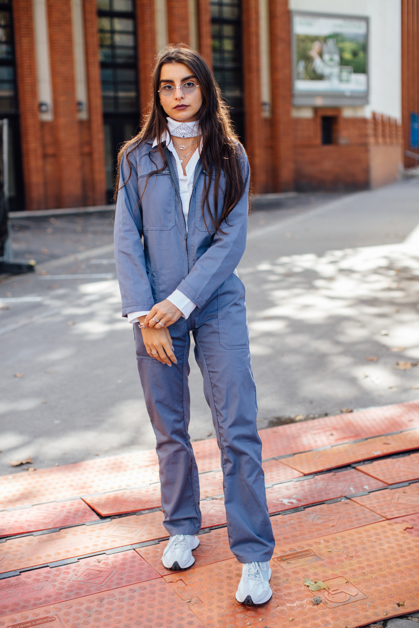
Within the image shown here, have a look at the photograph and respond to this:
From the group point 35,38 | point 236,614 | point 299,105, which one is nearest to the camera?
point 236,614

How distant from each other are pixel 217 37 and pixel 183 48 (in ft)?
80.9

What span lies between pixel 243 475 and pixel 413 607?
802 millimetres

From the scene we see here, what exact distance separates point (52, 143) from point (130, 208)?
68.0 ft

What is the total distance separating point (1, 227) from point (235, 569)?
915cm

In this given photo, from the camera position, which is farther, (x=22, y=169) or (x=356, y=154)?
(x=356, y=154)

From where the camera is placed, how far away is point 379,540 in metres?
2.90

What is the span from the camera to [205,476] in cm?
361

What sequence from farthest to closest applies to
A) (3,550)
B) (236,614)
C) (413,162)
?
(413,162), (3,550), (236,614)

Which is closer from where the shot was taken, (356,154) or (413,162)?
(356,154)

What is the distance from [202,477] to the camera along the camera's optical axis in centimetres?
360

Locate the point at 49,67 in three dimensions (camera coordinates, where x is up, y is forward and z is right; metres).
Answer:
(8.20, 21.42, -5.32)

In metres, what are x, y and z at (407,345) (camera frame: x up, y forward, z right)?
(-0.30, 6.05, 1.85)

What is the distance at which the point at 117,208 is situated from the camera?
107 inches

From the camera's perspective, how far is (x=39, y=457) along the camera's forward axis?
406 centimetres

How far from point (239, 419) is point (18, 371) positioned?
12.2 feet

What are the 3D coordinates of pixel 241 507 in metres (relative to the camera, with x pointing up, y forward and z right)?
(-0.78, 2.58, 0.13)

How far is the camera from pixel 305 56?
27109mm

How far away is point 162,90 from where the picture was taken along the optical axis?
8.54 feet

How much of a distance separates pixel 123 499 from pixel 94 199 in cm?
2062

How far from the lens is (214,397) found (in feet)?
8.52

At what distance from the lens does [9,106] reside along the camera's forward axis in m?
21.4

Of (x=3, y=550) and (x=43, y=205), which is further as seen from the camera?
(x=43, y=205)
